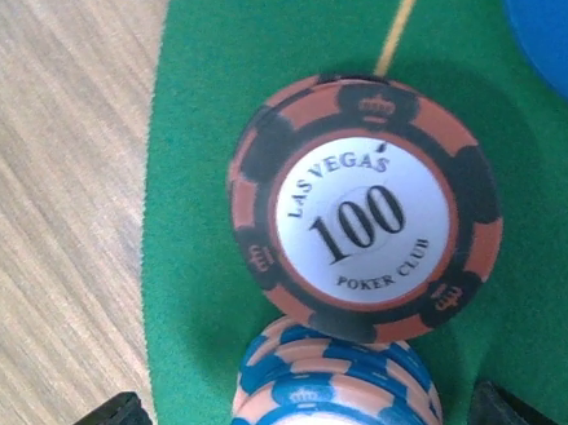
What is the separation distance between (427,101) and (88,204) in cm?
7.3

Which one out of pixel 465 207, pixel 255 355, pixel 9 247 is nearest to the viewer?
pixel 465 207

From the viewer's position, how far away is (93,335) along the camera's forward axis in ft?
0.388

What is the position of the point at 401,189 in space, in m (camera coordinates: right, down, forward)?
(0.017, -0.003, 0.071)

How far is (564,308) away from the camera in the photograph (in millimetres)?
81

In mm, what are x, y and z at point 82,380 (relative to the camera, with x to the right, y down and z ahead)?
(-49, 41, 124)

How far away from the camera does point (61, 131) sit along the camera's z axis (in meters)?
0.104

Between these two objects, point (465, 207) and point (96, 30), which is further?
point (96, 30)

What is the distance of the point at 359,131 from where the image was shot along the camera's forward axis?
0.070 meters

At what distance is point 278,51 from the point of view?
84 millimetres

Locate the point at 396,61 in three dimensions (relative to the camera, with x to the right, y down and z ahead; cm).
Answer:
(1.7, -2.3, 7.9)

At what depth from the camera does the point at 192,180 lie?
9.6cm

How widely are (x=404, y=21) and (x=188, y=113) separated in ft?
0.131

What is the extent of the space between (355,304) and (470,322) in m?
0.024

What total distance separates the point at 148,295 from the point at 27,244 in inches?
1.26

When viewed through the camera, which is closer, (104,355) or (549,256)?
(549,256)

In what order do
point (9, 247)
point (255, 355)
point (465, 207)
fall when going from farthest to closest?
point (9, 247), point (255, 355), point (465, 207)

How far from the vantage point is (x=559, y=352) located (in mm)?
83

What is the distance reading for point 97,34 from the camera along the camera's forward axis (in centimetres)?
9.6

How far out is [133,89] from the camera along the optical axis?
9.7cm

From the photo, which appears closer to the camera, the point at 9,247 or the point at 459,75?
the point at 459,75

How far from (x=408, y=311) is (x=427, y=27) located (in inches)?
1.69
